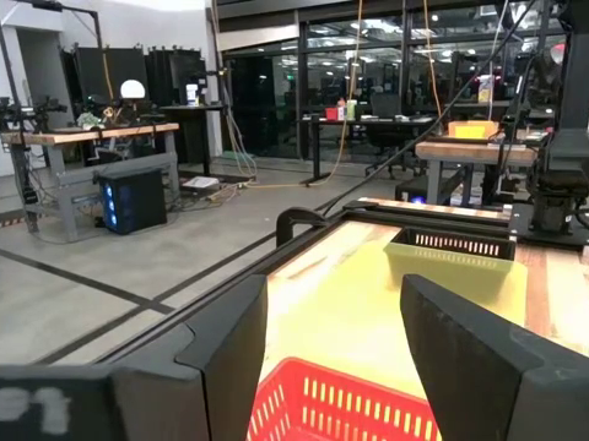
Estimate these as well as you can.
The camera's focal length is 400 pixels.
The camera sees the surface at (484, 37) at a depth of 4.4 meters.
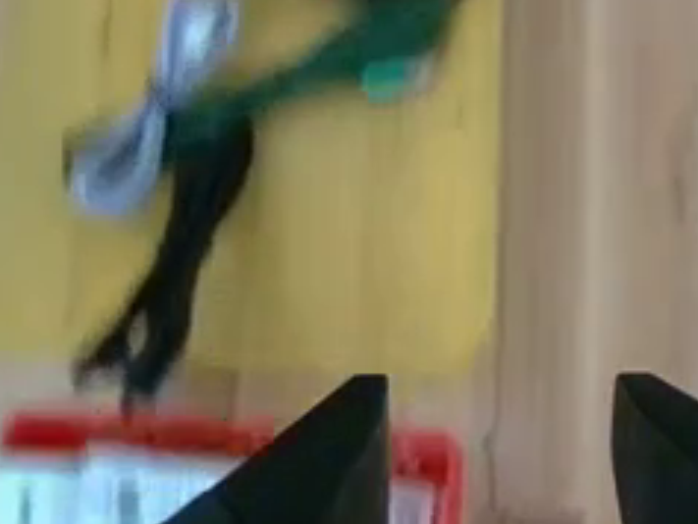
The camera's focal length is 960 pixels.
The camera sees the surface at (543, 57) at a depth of 0.4 meters.
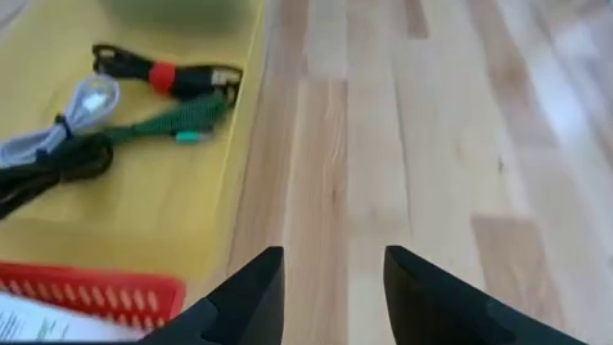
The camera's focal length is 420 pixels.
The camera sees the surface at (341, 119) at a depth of 0.4 meters.
